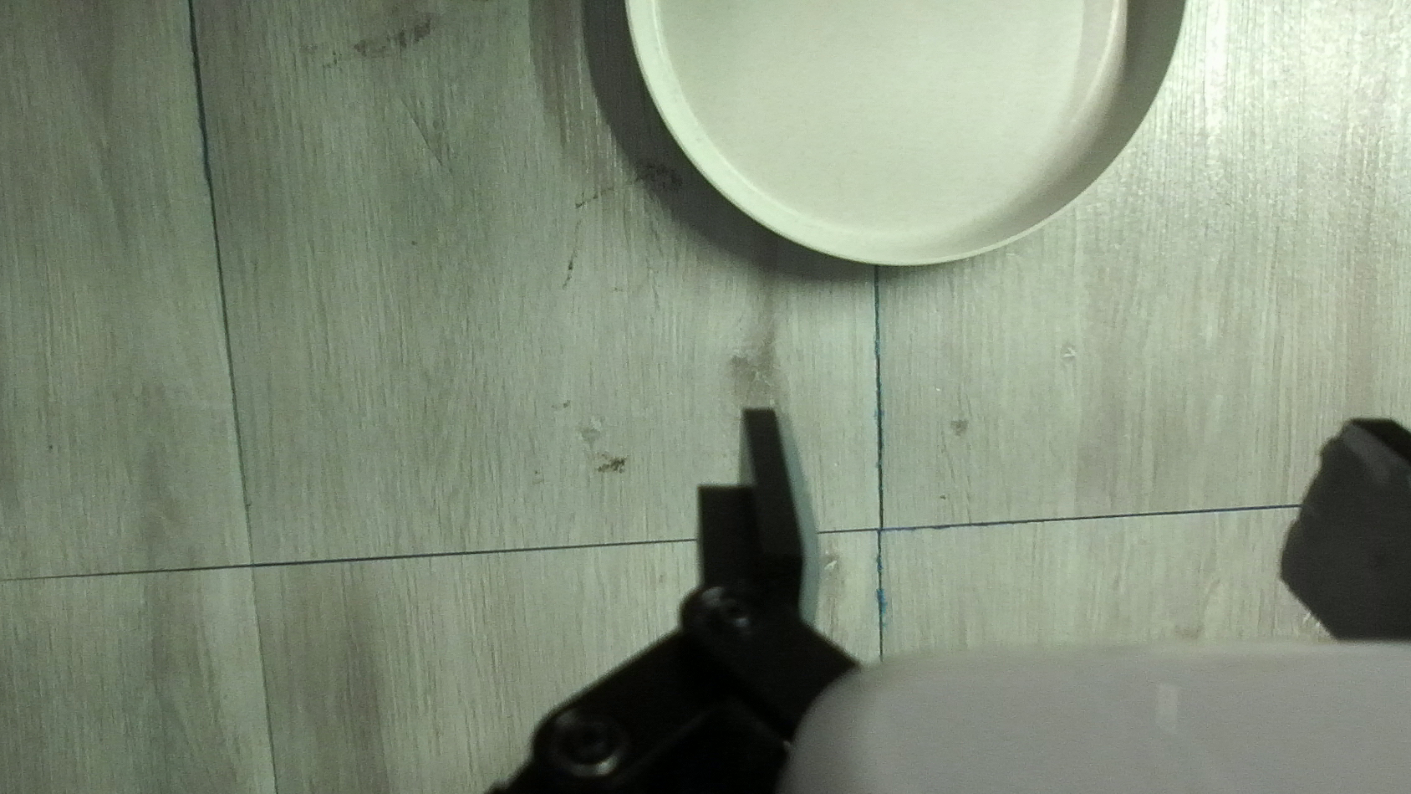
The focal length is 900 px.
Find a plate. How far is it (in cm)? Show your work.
Pixel: (899, 124)
Edge pixels: (672, 132), (1133, 132)
Size in the image = 1133 − 672 = 461 px
Real size ≈ 21.2 cm
Depth = focal length × real size / size in the image = 900 × 21.2 / 461 = 41.4 cm
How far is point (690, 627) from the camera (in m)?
0.104
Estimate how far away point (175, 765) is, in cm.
44.8
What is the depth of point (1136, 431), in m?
0.450
